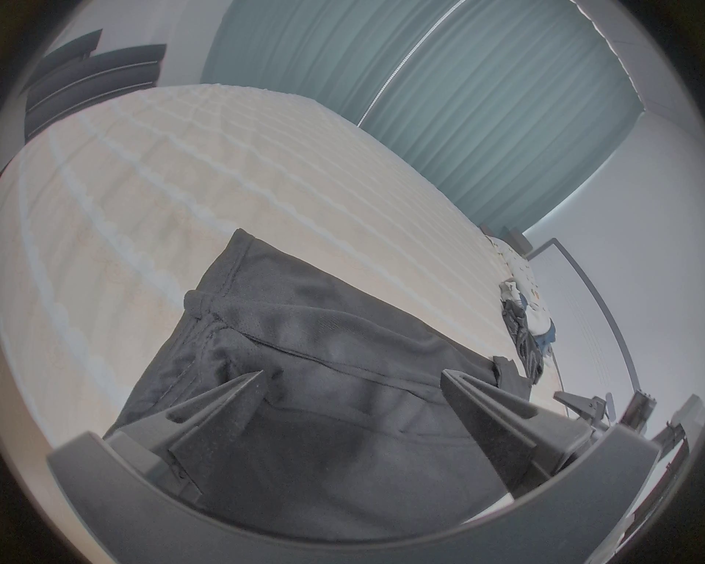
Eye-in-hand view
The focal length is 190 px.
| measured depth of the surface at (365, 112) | 109.0 centimetres |
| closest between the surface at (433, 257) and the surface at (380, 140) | The surface at (433, 257) |
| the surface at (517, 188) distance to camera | 118.1 centimetres |
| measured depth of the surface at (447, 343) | 22.6 centimetres |
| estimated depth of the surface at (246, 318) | 12.2 centimetres |
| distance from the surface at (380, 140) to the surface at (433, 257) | 131.5 centimetres |
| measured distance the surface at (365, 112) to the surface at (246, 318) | 158.9 centimetres |
